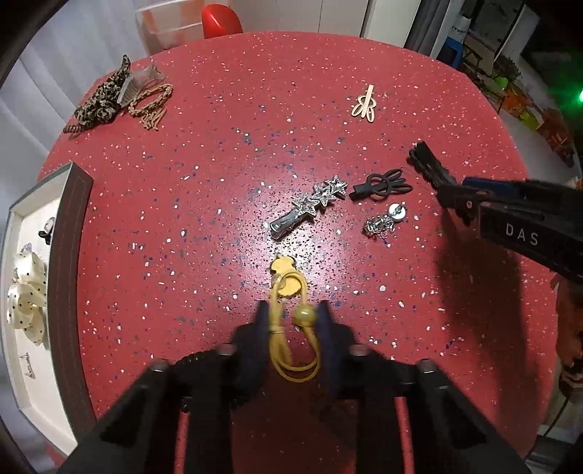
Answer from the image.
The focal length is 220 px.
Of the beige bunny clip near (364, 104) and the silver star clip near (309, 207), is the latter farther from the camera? no
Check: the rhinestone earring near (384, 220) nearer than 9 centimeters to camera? no
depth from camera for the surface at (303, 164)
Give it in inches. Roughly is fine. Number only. 6
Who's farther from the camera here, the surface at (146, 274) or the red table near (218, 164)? red table near (218, 164)
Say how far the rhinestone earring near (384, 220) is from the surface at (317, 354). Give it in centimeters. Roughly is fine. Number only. 9
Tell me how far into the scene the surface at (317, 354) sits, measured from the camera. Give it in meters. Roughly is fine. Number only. 0.12
